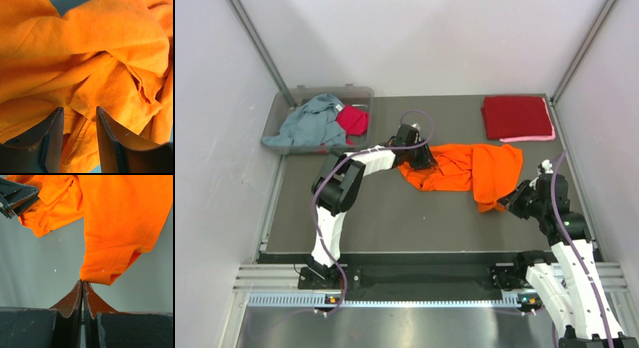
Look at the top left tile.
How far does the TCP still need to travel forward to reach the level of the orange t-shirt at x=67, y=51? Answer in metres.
0.006 metres.
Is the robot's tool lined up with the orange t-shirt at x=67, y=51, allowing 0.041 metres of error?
No.
